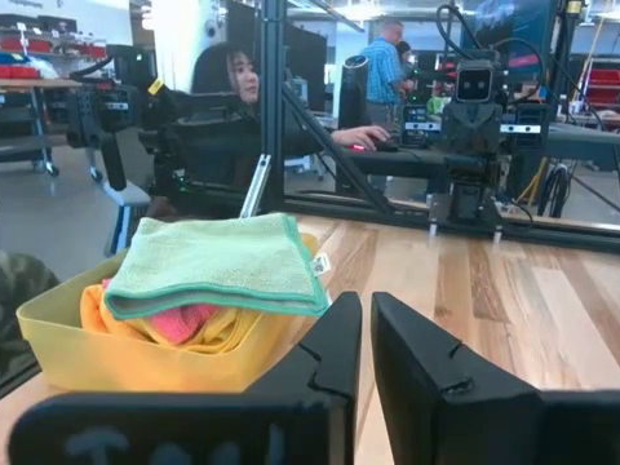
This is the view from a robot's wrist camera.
the spot at (304, 156) camera distance (centimetres): 82
camera-to-spot at (21, 100) distance (centimetres): 396
camera distance the spot at (580, 132) minus the spot at (434, 363) (centimetres): 101
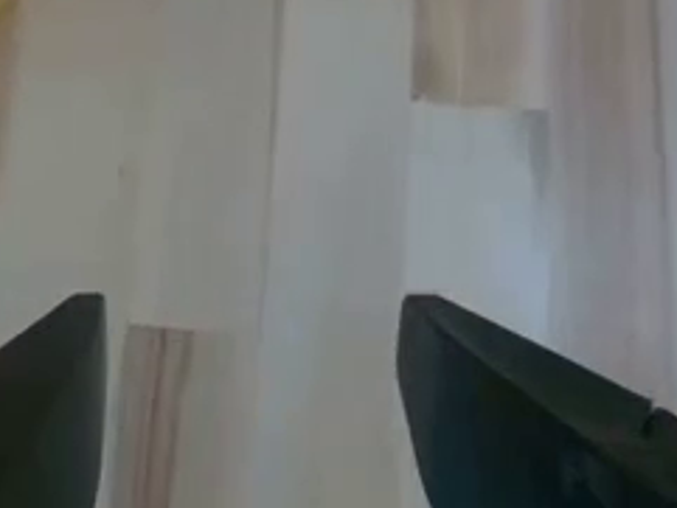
the spot at (251, 138) camera distance (centimetres): 30
camera-to-spot at (26, 237) distance (centimetres): 30
camera distance the spot at (358, 144) minus the spot at (501, 442) (centimetres): 22
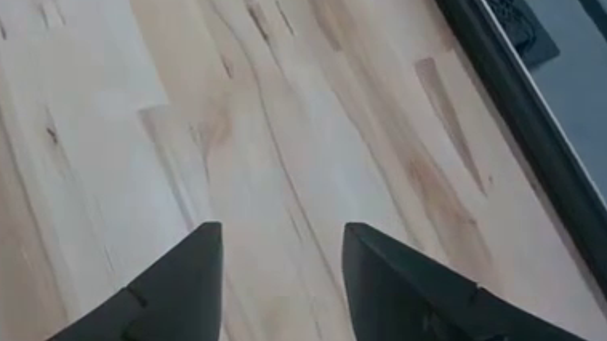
the spot at (343, 52) camera distance (centimetres): 37
camera-to-spot at (183, 36) distance (centimetres): 34
camera distance the spot at (534, 176) minus the spot at (124, 311) (centimetres): 33
